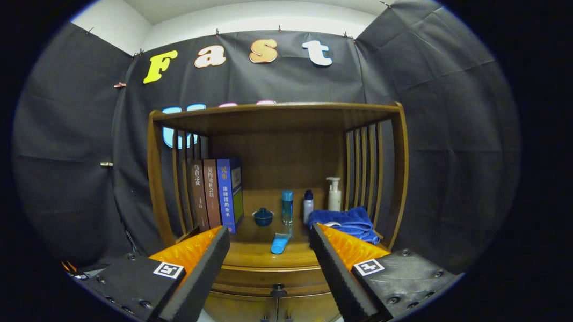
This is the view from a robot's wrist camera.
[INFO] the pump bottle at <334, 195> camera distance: 22 inches
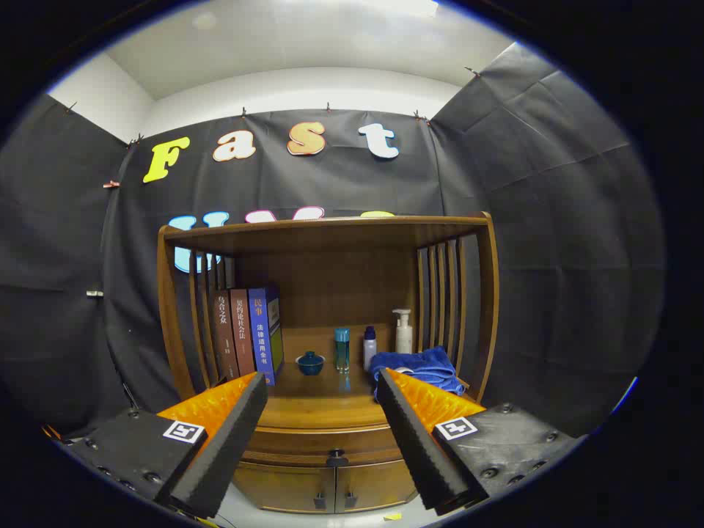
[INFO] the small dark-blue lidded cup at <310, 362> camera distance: 21 inches
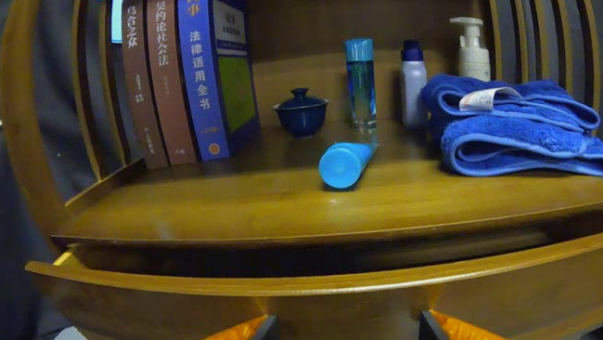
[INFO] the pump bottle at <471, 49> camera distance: 13 inches
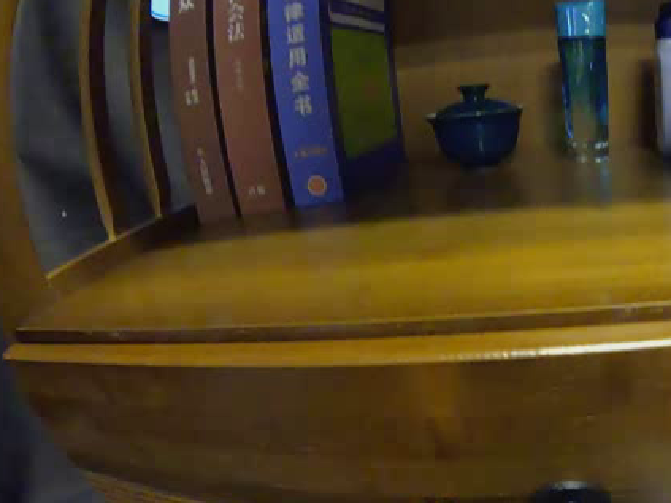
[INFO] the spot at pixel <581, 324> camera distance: 5 inches
